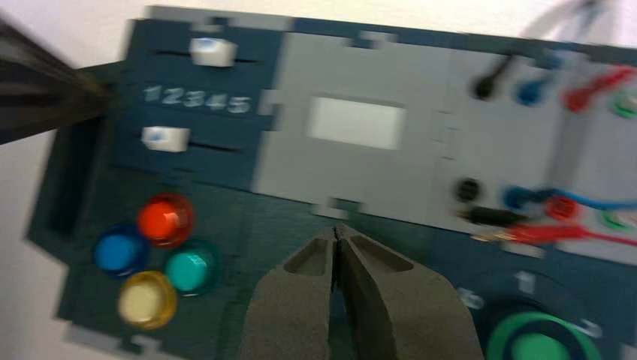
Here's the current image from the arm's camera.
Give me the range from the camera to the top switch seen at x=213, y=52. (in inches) It's 7.1 in away.
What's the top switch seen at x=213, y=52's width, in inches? About 0.6 in across.
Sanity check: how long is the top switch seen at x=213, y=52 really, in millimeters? Roughly 25 mm at its longest.
